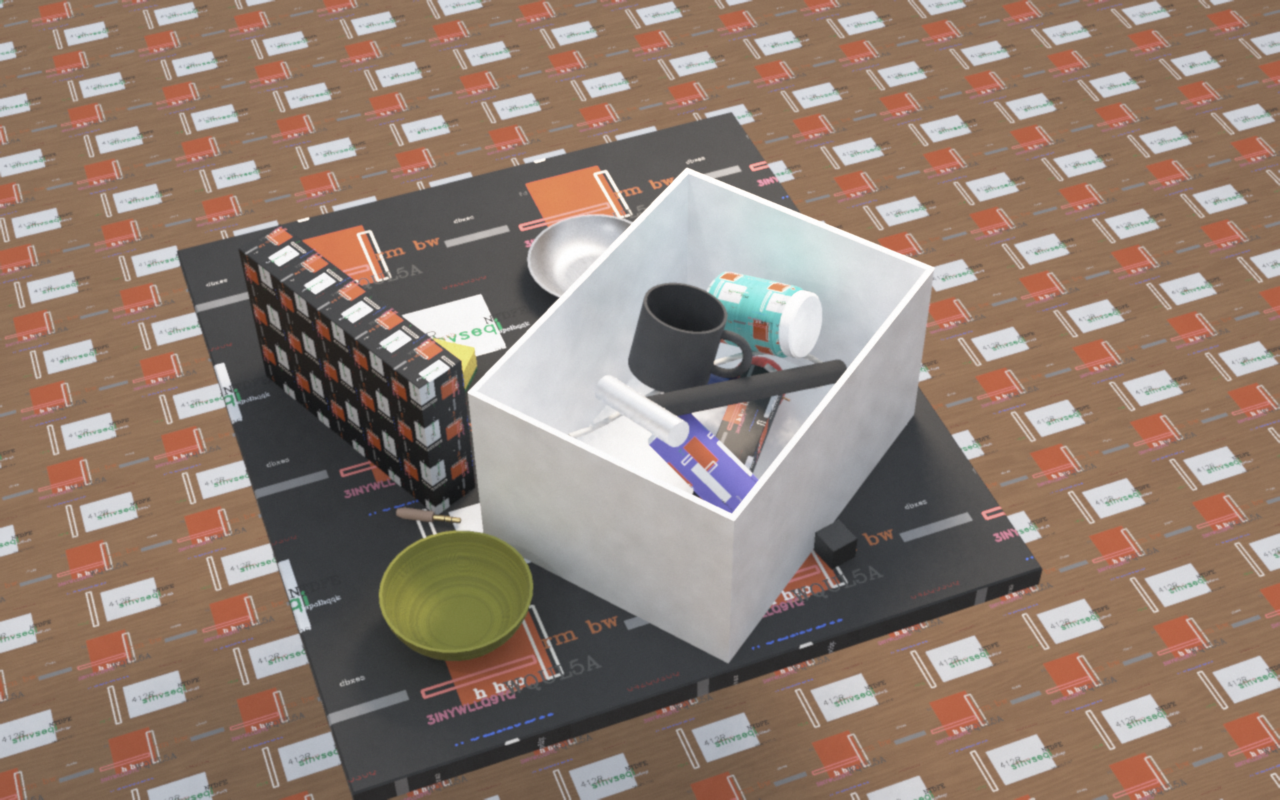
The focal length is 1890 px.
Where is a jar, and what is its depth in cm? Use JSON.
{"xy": [769, 314], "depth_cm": 195.1}
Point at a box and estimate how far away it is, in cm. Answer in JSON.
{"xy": [360, 368], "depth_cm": 194.1}
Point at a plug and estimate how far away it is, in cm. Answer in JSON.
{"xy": [425, 515], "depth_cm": 199.1}
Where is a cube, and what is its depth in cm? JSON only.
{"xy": [835, 544], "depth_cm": 193.3}
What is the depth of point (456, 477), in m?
1.993
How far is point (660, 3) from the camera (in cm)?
414.5
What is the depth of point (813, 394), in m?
2.118
